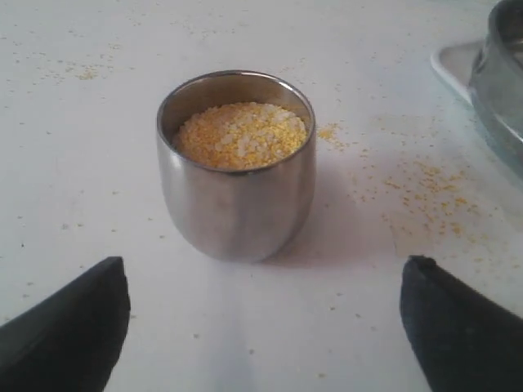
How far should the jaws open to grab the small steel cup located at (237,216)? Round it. 7 centimetres
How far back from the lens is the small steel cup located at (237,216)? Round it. 16 centimetres
